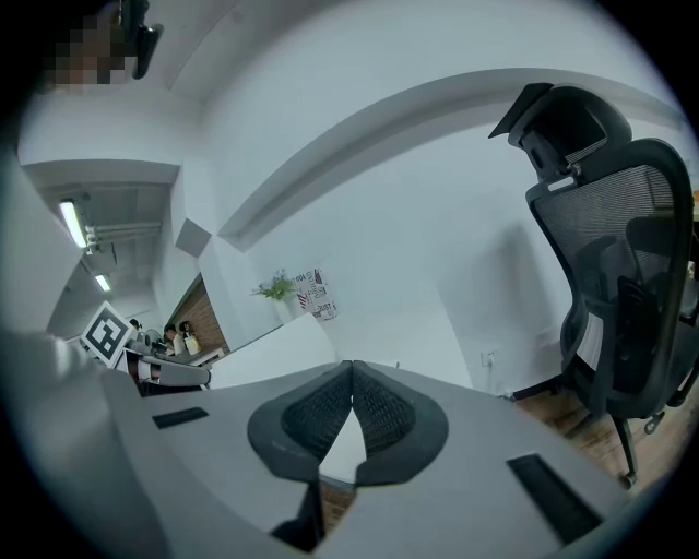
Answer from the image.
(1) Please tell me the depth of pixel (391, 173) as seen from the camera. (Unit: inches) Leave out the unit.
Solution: 23.4
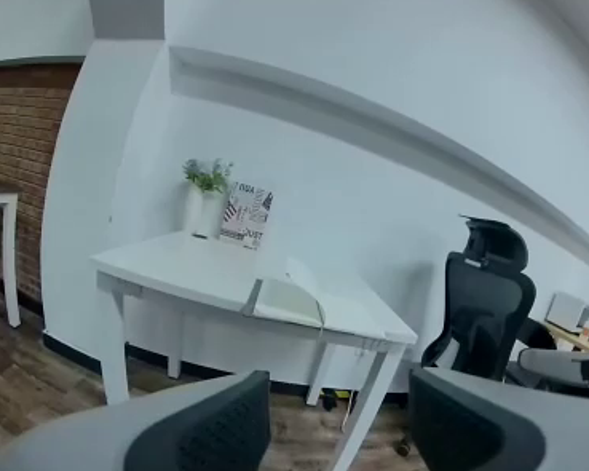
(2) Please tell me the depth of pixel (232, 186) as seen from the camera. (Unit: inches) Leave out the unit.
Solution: 39.6
